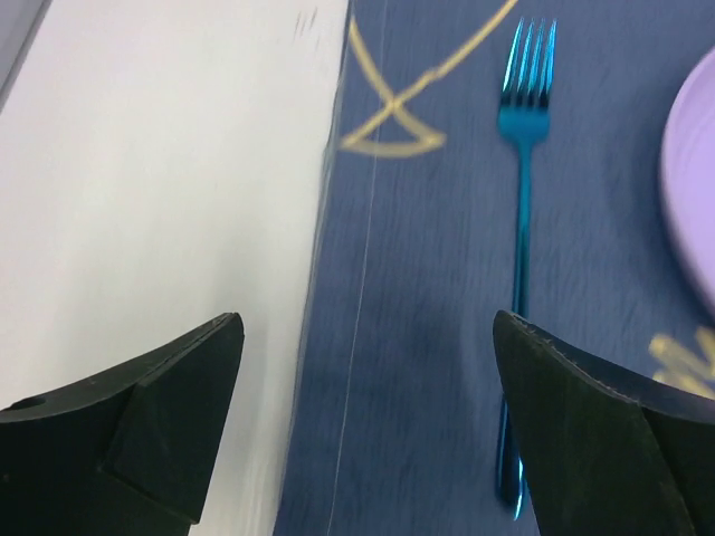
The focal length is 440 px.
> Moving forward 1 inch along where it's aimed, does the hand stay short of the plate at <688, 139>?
Yes.
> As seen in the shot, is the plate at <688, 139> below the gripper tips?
No.
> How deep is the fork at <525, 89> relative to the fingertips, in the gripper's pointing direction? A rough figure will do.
5 inches.
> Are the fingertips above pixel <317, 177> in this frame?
No.
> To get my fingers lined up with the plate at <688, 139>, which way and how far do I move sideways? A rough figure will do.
6 inches right.
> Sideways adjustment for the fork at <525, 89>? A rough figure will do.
3 inches right.
